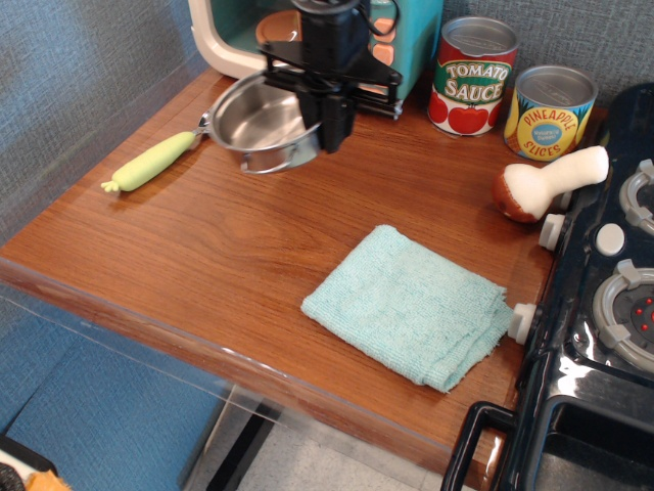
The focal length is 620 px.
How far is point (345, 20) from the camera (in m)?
0.37
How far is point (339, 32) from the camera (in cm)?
37.2
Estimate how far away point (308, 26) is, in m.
0.38
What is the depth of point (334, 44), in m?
0.38
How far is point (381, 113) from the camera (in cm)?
40.5
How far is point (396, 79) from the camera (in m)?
0.39
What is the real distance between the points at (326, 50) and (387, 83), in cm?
4.3
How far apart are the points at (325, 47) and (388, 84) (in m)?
0.04
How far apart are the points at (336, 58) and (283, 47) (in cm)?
5.0
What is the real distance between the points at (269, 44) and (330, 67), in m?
0.06
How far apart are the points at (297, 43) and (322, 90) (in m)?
0.04
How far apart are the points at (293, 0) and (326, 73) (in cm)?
4.9
